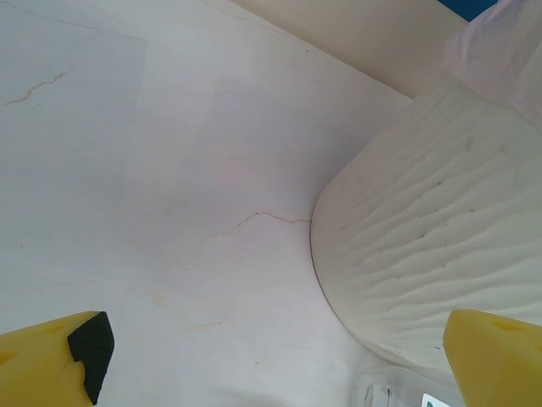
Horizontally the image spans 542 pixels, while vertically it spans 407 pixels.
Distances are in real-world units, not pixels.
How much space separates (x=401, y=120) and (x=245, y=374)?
0.707ft

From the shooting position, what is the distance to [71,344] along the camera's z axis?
3.02 inches

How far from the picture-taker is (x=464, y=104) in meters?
0.172

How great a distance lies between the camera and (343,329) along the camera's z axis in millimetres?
298

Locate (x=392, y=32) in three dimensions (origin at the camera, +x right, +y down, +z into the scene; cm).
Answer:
(16.7, -23.4, 45.6)

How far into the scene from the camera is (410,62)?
49.0 centimetres

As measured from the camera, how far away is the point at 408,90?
53.1 centimetres

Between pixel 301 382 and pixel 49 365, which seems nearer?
pixel 49 365

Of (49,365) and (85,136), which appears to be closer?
(49,365)

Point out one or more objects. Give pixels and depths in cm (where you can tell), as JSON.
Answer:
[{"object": "clear bottle", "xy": [382, 395]}, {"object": "bin wall", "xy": [423, 254], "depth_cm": 19.4}]

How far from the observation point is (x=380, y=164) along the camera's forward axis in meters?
0.236

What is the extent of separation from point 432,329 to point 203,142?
9.64 inches

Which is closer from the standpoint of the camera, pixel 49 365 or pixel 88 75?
pixel 49 365

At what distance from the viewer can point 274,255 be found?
11.99 inches

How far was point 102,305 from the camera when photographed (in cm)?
23.0

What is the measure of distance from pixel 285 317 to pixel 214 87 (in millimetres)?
245

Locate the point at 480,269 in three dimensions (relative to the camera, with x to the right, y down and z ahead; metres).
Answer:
(0.106, 0.033, 0.168)

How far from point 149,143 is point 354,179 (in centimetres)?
18.0
